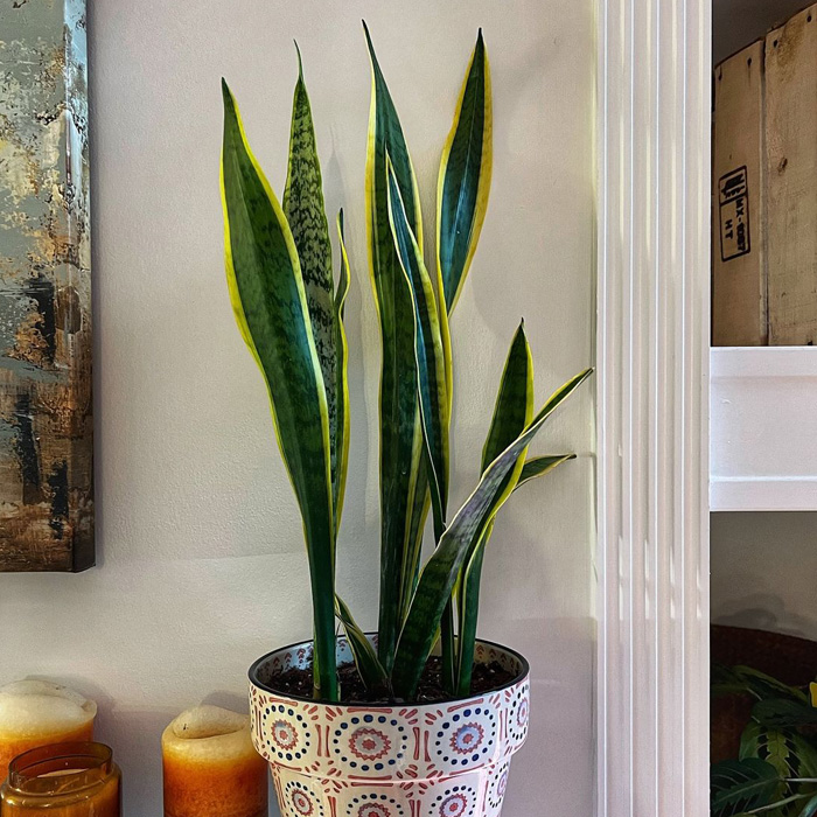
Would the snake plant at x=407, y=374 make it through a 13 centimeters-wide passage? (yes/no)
no
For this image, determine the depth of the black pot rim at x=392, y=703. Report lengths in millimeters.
819
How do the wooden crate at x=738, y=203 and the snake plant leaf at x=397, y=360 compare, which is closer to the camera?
snake plant leaf
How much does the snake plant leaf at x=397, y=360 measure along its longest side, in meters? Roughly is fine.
0.48
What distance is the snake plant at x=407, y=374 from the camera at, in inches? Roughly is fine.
35
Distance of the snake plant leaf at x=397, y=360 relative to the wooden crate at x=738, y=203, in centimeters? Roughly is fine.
37
